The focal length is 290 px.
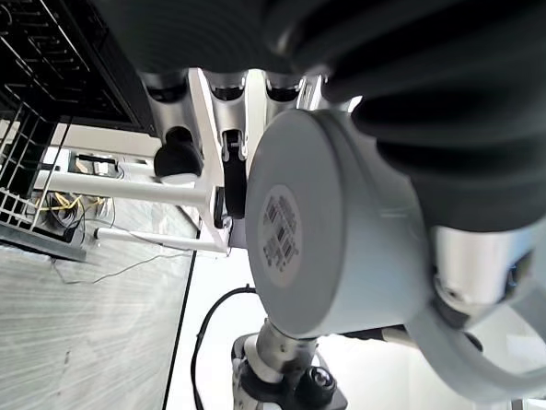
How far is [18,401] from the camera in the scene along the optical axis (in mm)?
1073

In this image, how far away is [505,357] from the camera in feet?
0.393

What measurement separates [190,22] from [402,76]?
4.7 cm

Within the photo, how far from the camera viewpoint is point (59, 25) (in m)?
0.395

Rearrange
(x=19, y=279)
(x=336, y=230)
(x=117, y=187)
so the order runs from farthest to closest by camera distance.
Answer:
(x=19, y=279) → (x=117, y=187) → (x=336, y=230)

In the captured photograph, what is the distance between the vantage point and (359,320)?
83mm

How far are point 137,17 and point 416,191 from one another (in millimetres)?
75

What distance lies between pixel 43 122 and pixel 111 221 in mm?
1151

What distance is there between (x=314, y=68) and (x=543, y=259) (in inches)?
3.66

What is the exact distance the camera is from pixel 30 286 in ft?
3.569

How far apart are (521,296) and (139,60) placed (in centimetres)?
12.5

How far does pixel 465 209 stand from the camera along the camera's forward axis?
6.2 cm

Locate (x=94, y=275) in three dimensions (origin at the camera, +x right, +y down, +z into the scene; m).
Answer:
(-0.903, 0.362, 1.466)

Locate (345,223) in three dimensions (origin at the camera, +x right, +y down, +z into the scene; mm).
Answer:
(19, 5, 75)

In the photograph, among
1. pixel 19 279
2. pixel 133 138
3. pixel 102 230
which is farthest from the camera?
pixel 102 230

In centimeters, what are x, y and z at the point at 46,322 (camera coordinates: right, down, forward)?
(-93.2, 48.3, 118.2)

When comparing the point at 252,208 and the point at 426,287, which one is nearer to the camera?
the point at 426,287

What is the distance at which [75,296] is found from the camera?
4.420 ft

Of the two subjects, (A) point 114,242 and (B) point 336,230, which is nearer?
(B) point 336,230

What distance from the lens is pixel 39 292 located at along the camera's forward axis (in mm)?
1127

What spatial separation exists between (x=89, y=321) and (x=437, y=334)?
70.77 inches

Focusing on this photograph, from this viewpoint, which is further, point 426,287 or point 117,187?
point 117,187

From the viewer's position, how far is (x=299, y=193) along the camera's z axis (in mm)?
90
